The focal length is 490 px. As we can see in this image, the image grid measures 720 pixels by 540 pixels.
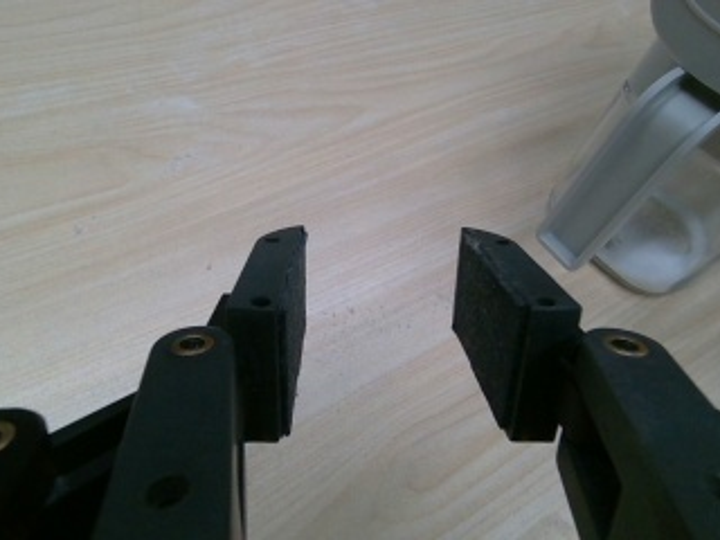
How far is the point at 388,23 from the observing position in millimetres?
324

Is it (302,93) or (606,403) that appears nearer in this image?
(606,403)

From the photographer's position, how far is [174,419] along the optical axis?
2.36 inches

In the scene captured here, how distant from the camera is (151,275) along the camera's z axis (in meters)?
0.180

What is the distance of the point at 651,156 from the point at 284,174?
145 millimetres

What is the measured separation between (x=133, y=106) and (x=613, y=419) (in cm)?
24.2

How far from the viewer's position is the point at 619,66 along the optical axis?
348mm

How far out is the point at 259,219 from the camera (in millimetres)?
206

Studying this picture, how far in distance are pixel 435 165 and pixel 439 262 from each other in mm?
62

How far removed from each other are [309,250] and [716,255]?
0.165 meters

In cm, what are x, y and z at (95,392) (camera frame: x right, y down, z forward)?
(-8.4, 3.9, 15.2)

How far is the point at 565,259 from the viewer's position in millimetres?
187

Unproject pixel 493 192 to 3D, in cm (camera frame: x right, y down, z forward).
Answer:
(6.6, -3.8, 24.3)

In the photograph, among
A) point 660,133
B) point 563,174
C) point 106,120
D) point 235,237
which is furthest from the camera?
point 563,174

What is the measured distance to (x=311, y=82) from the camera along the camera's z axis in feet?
0.886

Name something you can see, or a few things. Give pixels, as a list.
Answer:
- clear container (660, 192)

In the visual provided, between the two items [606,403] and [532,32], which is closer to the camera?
[606,403]

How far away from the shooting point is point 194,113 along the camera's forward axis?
23.7cm
